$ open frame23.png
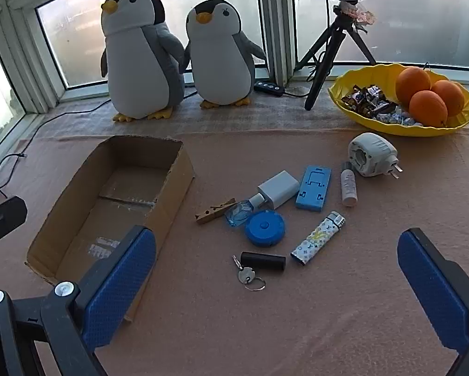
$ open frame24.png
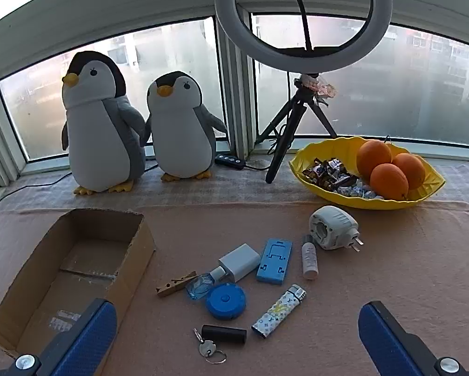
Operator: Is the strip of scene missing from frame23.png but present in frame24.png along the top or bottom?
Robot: Top
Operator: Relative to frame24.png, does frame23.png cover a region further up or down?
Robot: Down
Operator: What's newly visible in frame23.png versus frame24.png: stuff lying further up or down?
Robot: Down
